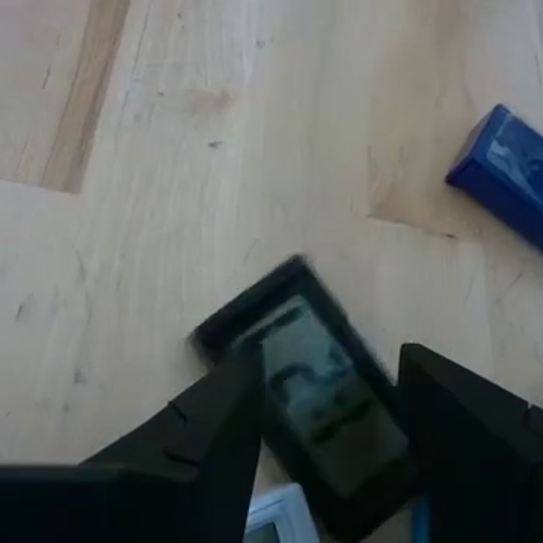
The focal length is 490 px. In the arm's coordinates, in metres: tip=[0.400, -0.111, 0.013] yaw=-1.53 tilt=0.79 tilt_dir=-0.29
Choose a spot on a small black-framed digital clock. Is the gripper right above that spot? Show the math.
Small black-framed digital clock: pixel (335, 436)
Where the gripper would land: (308, 375)
Error right in the image ≈ 0.006 m
Error up in the image ≈ -0.014 m
Image right, in the arm's axes = (cos(yaw), sin(yaw)) = (cos(-1.53), sin(-1.53)) = (0.041, -0.999)
Image up, in the arm's axes = (-sin(yaw), cos(yaw)) = (0.999, 0.041)
Move = error right × image right + error up × image up = 0.006 × (0.041, -0.999) + (-0.014) × (0.999, 0.041) = (-0.014, -0.007) m
Goal = tip + move = (0.400, -0.111) + (-0.014, -0.007) = (0.386, -0.118) m
Distance to move = √((-0.014)² + (-0.007)²) = 0.016 m
Lined up (within 0.02 m)? 0.016 < 0.02, so yes
